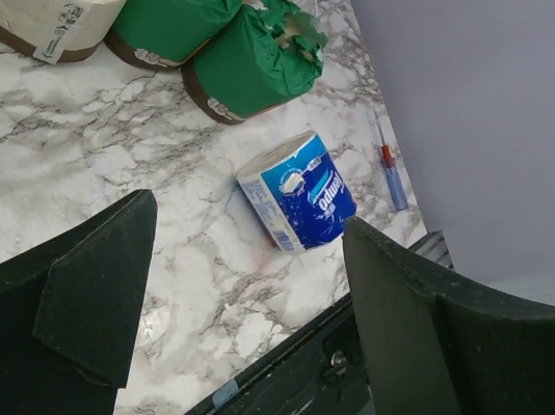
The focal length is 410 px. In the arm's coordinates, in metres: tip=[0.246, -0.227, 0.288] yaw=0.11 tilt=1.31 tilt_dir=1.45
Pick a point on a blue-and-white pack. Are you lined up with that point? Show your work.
Blue-and-white pack: at (299, 196)
Spot straight below the gripper: (44, 280)
Offset right in the picture: about 0.216 m
Offset up in the picture: about 0.096 m
Picture right, in the arm's axes = (cos(yaw), sin(yaw)) = (cos(0.11), sin(0.11)) = (0.994, 0.110)
Picture up, in the arm's axes = (-sin(yaw), cos(yaw)) = (-0.110, 0.994)
Move = offset right * picture right + offset up * picture up = 0.216 * (0.994, 0.110) + 0.096 * (-0.110, 0.994) = (0.204, 0.119) m
New position = tip + move = (0.246, -0.227) + (0.204, 0.119) = (0.450, -0.108) m
Distance to move = sqrt(0.204^2 + 0.119^2) = 0.236 m
Lined up (within 0.02 m)? 0.236 >= 0.02, so no
